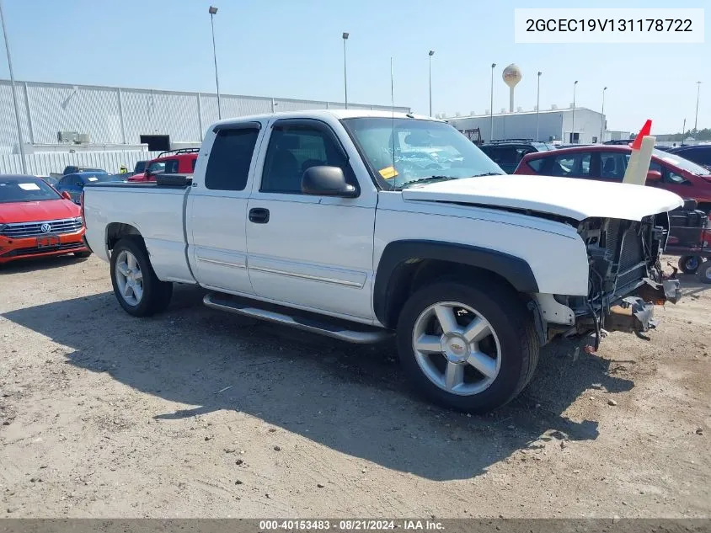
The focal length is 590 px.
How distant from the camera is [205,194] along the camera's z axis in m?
5.37

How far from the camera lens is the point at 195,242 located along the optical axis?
18.1ft

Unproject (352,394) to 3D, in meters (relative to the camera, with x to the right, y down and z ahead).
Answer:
(-0.02, 0.95, 4.37)

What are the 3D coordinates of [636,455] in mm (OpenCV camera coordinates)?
(1649, 1113, 3436)

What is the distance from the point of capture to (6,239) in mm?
9488

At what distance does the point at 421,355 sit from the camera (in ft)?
13.3

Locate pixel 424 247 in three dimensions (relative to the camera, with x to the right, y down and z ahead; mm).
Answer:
(455, -123, 3882)

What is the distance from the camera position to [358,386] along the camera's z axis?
4.50 m

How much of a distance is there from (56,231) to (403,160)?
305 inches

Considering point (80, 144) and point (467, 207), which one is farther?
point (80, 144)

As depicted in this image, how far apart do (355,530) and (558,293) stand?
174 cm

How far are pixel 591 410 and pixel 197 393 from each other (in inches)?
113

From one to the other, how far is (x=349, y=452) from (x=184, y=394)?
1560 mm

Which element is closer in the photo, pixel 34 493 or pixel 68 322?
pixel 34 493

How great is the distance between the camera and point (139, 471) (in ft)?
11.2

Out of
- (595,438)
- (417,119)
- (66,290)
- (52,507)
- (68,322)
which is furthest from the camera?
(66,290)

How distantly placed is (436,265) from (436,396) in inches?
35.9

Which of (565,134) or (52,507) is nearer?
(52,507)

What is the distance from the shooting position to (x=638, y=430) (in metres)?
3.74

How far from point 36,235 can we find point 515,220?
8.85 m

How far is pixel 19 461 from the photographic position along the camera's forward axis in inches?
141

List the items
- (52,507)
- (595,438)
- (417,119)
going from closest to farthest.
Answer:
1. (52,507)
2. (595,438)
3. (417,119)

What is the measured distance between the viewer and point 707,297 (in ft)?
22.6
